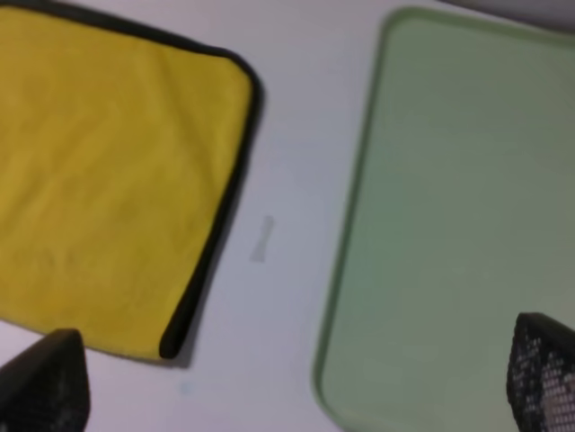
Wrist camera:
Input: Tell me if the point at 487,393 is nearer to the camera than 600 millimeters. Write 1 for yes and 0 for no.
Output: 1
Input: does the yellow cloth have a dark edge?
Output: yes, it does
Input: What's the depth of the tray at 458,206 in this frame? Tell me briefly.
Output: 462 millimeters.
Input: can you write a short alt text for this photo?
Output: a yellow cloth with black trim beside a pale green, tray-like object on a white surface.
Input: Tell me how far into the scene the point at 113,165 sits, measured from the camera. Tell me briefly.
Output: Roughly 457 millimeters.
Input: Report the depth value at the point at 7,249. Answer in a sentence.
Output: It's 425 millimeters away.
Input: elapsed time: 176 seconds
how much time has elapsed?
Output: 176 seconds have elapsed.
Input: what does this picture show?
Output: a blurry view of a yellow cloth with black edging and a flat, rounded green item on a white surface, with dark gripper tips at the bottom corners.
